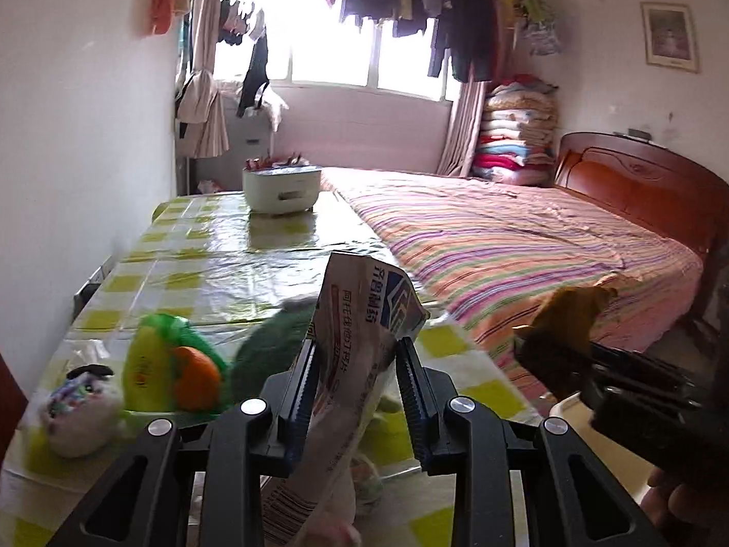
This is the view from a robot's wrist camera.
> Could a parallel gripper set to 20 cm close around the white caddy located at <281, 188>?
yes
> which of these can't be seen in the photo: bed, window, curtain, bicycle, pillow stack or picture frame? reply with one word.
bicycle
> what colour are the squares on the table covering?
the squares are a yellowish green.
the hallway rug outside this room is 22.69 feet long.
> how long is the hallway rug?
the hallway rug is 22.69 feet long.
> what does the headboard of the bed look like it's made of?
dark polished wood
